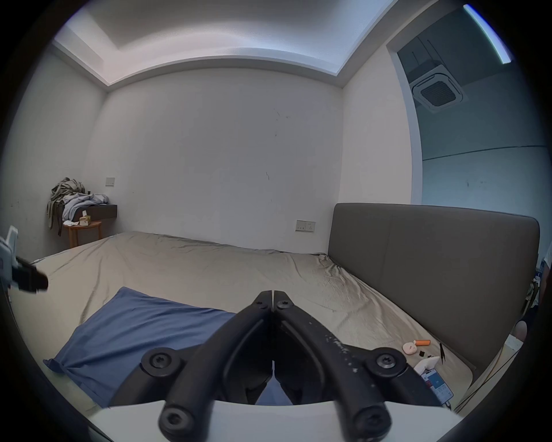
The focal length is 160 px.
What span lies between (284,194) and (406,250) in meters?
1.046

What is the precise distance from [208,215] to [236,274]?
0.708 m

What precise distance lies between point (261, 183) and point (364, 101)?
1.182 m

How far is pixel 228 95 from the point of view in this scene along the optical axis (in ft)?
4.091

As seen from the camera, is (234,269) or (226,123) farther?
(226,123)

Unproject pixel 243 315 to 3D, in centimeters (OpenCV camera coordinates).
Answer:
(-1.7, 5.0, 7.6)

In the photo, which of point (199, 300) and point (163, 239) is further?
point (163, 239)

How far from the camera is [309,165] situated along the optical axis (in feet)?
4.631

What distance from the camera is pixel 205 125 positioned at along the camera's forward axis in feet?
4.132

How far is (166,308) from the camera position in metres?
0.448

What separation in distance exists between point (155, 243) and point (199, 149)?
895 mm

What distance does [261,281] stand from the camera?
0.828 meters

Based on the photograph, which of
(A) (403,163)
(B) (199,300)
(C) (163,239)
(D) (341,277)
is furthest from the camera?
(C) (163,239)

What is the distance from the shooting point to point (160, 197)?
1.280 metres

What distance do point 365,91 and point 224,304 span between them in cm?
179.7

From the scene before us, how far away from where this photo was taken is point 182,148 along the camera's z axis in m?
1.258

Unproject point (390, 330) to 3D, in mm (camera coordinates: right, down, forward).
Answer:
(445, 423, 439)

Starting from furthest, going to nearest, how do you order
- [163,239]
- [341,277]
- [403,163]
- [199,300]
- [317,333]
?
[163,239] > [341,277] > [403,163] > [199,300] > [317,333]

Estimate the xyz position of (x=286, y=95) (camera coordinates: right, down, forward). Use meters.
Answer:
(0.100, -1.262, 1.312)

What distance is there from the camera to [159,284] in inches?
22.87

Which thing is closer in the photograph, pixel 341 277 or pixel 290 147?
pixel 341 277

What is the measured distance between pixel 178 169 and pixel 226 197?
55.0 centimetres

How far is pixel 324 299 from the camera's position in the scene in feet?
2.298
